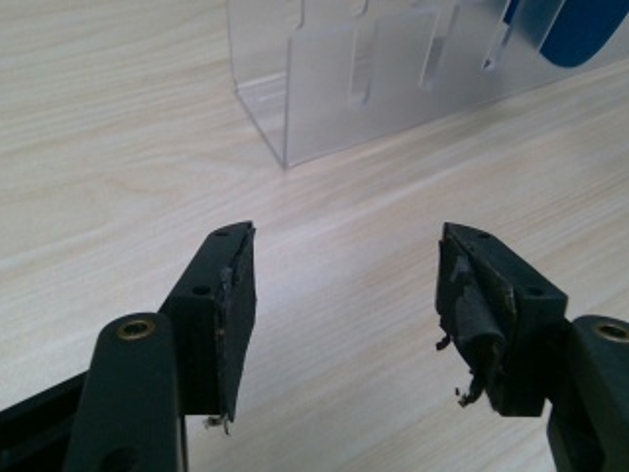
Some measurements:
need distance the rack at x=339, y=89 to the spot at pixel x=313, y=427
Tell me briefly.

Approximately 132 mm.

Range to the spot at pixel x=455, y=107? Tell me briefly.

It's about 233 mm away.

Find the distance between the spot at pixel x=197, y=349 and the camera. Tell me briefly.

Roughly 72 mm.

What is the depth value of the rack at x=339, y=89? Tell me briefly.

I'd say 179 mm.

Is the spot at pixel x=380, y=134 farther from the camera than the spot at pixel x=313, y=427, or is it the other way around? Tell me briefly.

Probably the spot at pixel x=380, y=134.

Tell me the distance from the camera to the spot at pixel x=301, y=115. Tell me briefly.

That's 182 mm.

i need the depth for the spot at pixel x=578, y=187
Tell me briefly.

216 mm or so.

